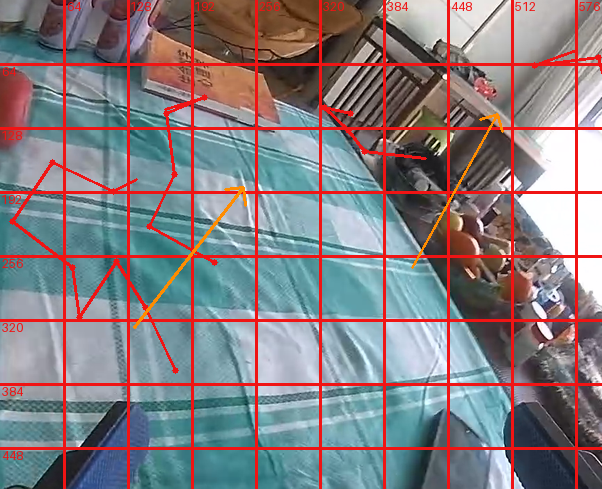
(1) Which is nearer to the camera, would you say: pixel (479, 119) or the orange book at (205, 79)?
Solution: The orange book at (205, 79) is closer.
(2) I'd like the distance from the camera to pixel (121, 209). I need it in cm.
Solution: I'd say 33.9cm.
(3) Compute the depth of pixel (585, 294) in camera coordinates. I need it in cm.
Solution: It's 105.9cm away.
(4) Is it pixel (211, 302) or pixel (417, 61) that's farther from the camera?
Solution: I'd go with pixel (417, 61).
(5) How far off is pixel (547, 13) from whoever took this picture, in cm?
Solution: The depth is 251.9cm.
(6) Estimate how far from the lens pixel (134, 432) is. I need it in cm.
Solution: It's about 9.9cm away.
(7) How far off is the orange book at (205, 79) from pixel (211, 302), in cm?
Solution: Straight line: 36.9cm.
